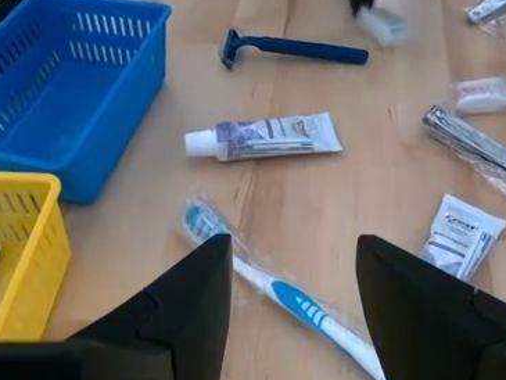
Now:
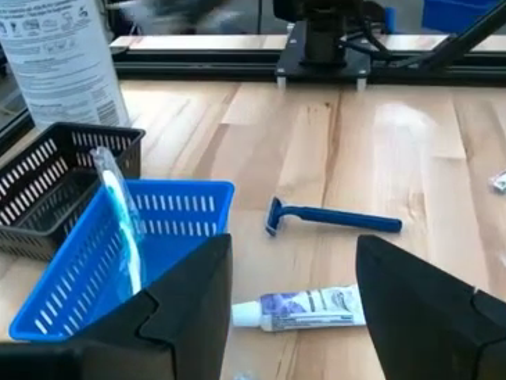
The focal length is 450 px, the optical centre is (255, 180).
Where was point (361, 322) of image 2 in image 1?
[322, 151]
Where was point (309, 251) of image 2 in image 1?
[269, 82]
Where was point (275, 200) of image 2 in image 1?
[231, 32]
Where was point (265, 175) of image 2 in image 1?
[220, 8]
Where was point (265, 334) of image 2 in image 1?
[221, 164]
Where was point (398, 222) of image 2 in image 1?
[364, 53]
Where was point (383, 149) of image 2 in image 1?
out of view
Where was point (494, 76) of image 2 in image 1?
out of view
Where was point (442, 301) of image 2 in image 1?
on the gripper
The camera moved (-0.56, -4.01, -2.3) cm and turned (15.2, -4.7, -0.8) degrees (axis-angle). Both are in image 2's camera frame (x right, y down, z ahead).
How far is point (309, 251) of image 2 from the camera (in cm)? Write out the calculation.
In image 1: (269, 82)
Lens distortion: small
Without the rotation = (269, 82) rotated by (-15.2, 4.7, 0.8) degrees = (306, 203)
Shift in y = 203 - 251 = -48 px
Pixels from centre = 203 - 180 = 23 px
Depth = (focal length × move down - pixels from centre × move ahead) / shift = (450 × (-4.01) - 23 × (-2.3)) / (-48) = (-1804.5 - (-52.9)) / (-48) = -1751.6 / (-48) = 36.5 cm
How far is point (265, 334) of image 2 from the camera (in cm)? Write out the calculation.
In image 1: (221, 164)
Lens distortion: small
Without the rotation = (221, 164) rotated by (-15.2, 4.7, 0.8) degrees = (257, 285)
Shift in y = 285 - 334 = -49 px
Pixels from centre = 285 - 180 = 105 px
Depth = (focal length × move down - pixels from centre × move ahead) / shift = (450 × (-4.01) - 105 × (-2.3)) / (-49) = (-1804.5 - (-241.5)) / (-49) = -1563 / (-49) = 31.9 cm
